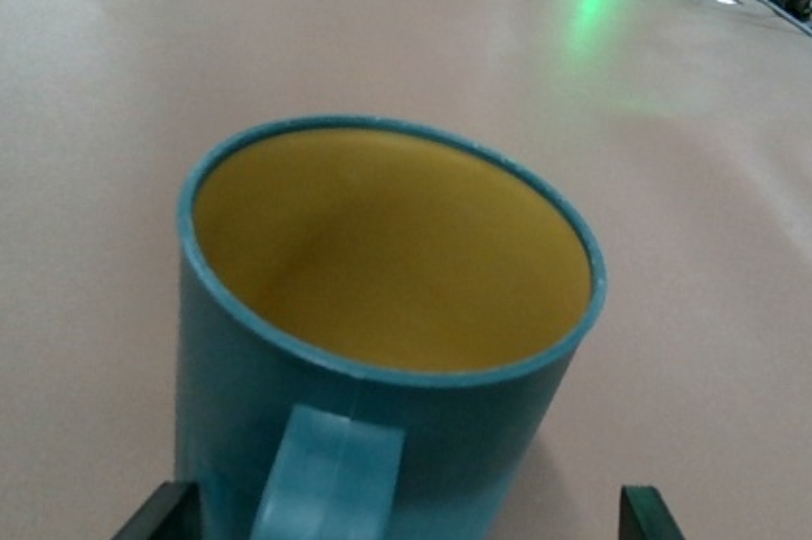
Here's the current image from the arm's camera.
Someone ordered these by distance from the lens, farthest first: the cup, then the handle. Is that correct or wrong?
Answer: correct
Suppose a cable pulls the cup and the handle toward the lens at the same speed. Does the handle arrive first?
Answer: yes
In a NumPy image array indexed as img[row, col] with row 0 at the top, is the row index of the cup larger than that of the handle?
Answer: no
